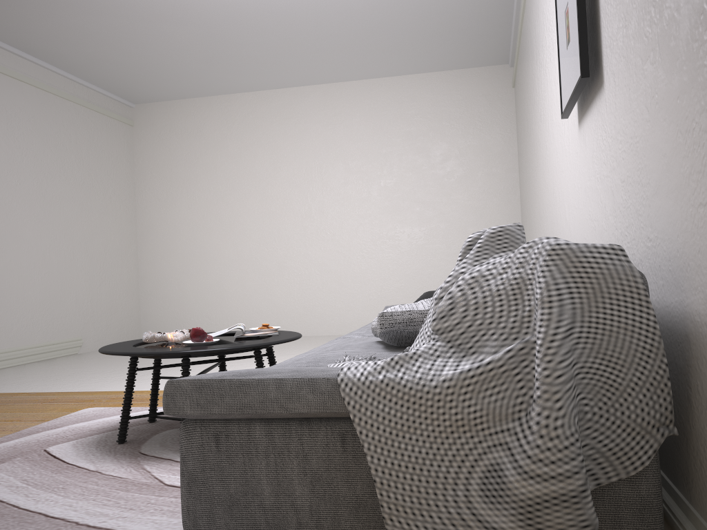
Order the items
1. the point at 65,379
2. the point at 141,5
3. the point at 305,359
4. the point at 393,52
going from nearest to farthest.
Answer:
the point at 305,359 < the point at 65,379 < the point at 141,5 < the point at 393,52

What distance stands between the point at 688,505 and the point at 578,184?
1.63 meters

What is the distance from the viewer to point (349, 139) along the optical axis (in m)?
7.76

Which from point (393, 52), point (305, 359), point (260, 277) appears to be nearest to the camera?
point (305, 359)

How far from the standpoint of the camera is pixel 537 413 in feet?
3.85

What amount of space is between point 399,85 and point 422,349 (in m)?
6.73

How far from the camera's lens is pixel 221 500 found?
4.64 feet

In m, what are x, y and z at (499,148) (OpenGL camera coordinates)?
(1.47, 1.42, -7.42)

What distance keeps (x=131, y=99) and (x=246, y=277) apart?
280cm

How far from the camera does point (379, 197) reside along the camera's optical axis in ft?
25.2

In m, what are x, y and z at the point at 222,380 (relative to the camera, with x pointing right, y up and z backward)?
(-0.35, -0.26, -1.39)

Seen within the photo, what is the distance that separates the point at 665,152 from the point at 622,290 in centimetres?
36

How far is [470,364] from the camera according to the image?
132 centimetres

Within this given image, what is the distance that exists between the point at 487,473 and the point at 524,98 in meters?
5.11

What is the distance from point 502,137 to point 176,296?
15.4ft

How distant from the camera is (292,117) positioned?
790cm

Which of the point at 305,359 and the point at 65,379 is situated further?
the point at 65,379

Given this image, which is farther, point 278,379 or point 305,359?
point 305,359

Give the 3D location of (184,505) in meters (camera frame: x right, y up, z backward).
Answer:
(-0.45, -0.56, -1.43)

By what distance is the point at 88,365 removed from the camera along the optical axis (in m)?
5.89

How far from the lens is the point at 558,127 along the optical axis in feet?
10.8

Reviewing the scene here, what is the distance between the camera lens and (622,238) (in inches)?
73.6

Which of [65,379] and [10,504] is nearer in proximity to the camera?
[10,504]
